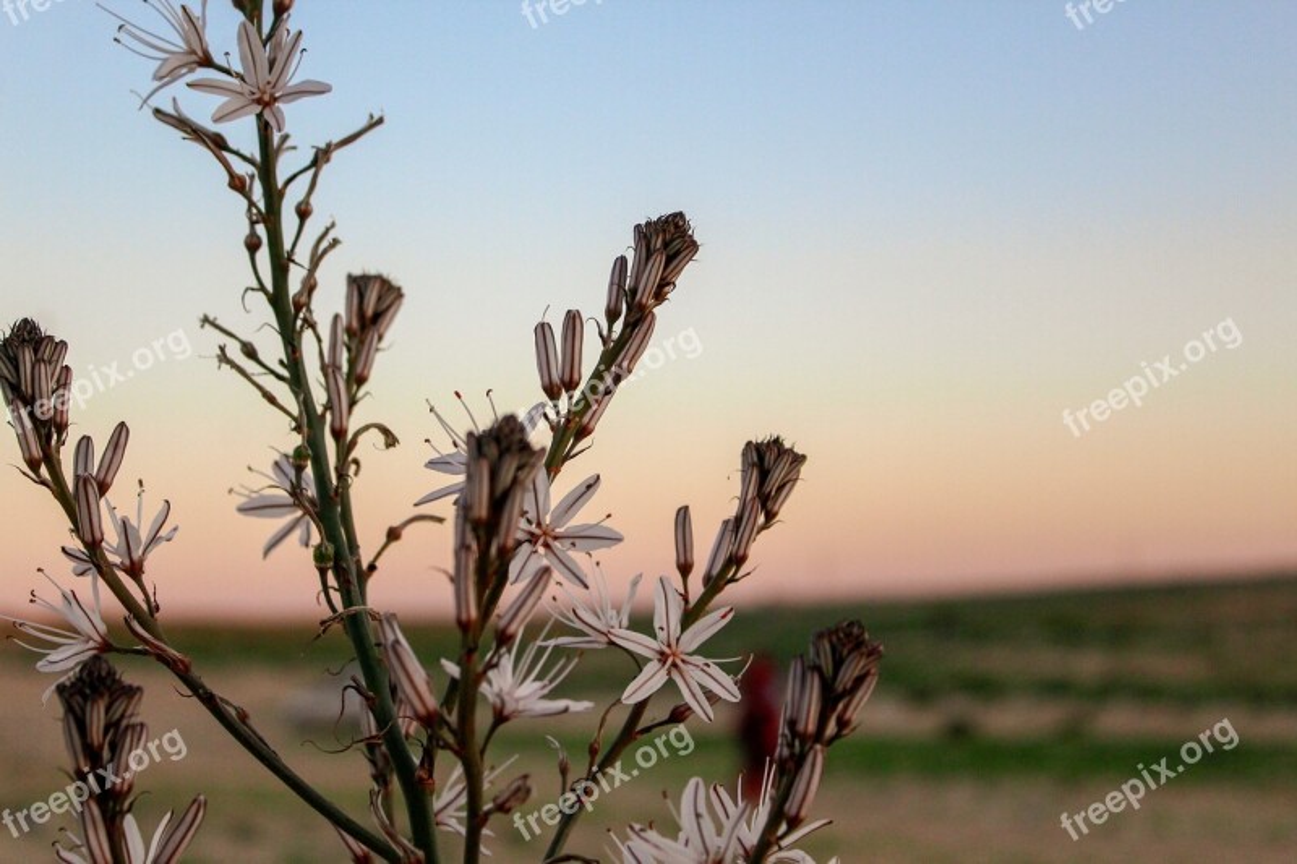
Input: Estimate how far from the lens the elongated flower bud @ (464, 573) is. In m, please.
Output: Roughly 0.421m.
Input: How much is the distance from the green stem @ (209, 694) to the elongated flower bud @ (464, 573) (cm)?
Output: 9.9cm
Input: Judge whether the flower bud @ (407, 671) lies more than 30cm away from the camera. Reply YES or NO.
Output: YES.
